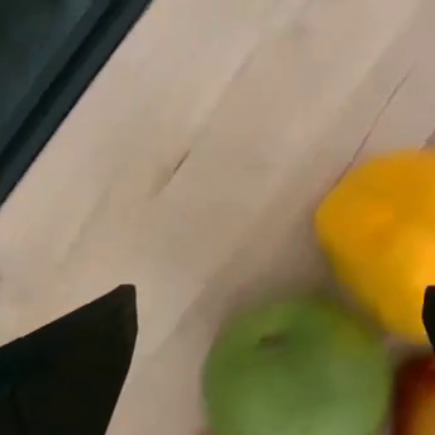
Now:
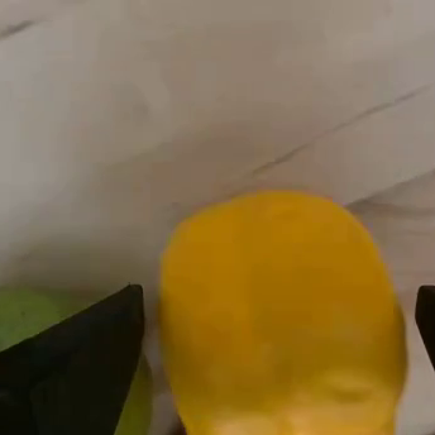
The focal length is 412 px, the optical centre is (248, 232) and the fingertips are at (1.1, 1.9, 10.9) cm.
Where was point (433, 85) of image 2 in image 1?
[419, 59]
